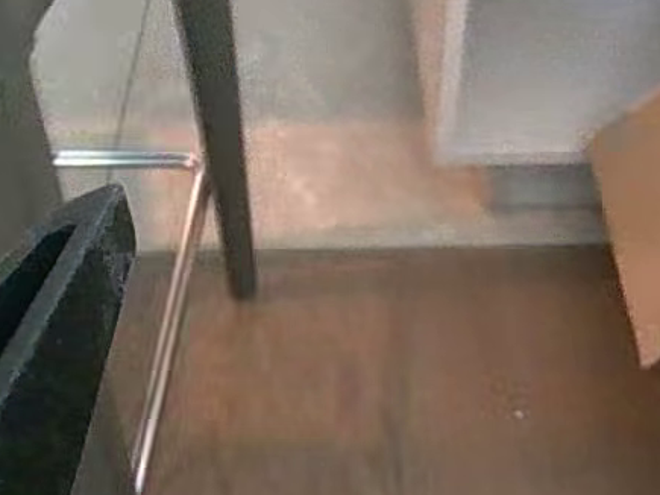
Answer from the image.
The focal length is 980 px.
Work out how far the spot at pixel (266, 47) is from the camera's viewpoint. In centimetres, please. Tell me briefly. The depth is 129.5 cm.
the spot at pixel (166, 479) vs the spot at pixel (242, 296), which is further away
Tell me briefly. Probably the spot at pixel (242, 296).
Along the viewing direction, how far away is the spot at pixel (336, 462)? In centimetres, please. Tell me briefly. The spot at pixel (336, 462) sits about 83.9 cm away.
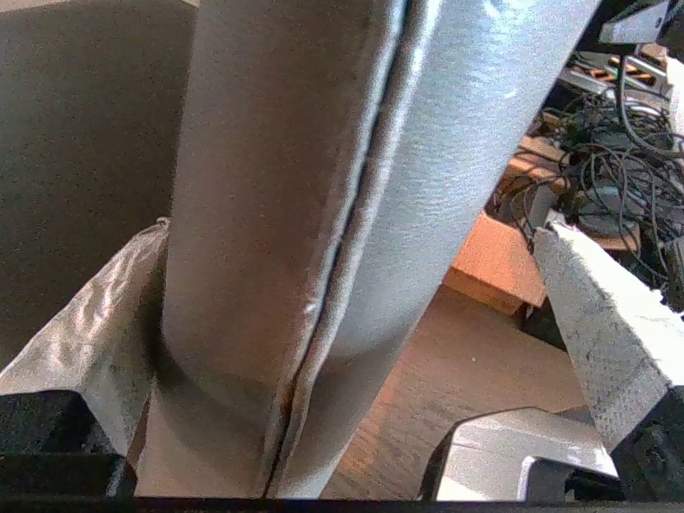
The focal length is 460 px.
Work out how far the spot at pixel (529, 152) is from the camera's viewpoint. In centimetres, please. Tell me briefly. The depth is 96.9 cm.
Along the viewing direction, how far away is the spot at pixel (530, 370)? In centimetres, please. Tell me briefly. The spot at pixel (530, 370) sits about 88.2 cm away.
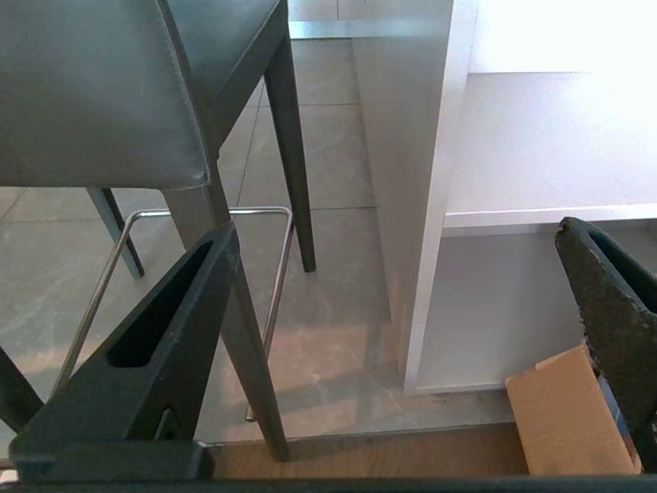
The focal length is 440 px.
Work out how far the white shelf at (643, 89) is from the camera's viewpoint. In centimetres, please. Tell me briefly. The depth is 57.2 cm.
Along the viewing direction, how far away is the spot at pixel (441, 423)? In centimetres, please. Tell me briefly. The spot at pixel (441, 423) sits about 70.8 cm away.
